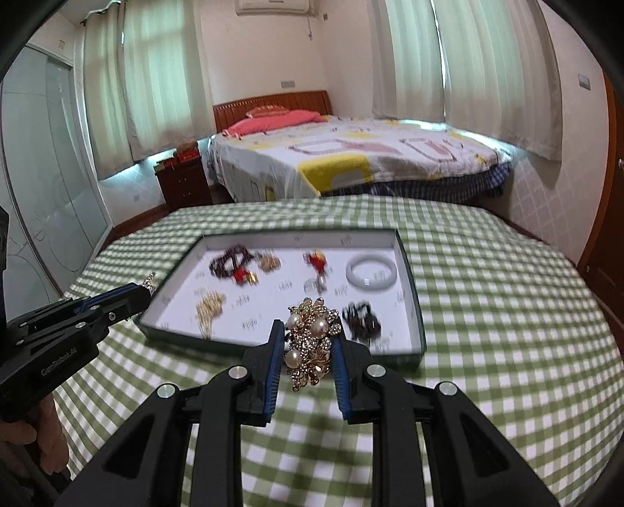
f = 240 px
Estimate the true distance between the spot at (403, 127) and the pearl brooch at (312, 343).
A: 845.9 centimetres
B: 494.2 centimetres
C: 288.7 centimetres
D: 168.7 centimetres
D
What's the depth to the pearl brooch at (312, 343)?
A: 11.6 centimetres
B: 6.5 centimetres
A
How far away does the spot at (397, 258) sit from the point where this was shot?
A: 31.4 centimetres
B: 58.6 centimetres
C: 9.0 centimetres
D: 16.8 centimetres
A
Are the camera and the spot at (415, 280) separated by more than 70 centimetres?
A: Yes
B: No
B
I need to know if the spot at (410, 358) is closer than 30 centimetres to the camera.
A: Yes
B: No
A
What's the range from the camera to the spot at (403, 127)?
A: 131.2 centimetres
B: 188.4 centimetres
A
